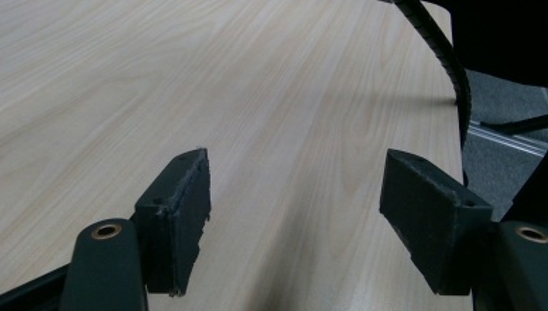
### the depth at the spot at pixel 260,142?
7.8 in

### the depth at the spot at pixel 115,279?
2.1 in

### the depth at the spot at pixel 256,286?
5.5 in

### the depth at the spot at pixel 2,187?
6.1 in

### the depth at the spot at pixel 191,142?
7.5 in

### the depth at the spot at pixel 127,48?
9.8 in

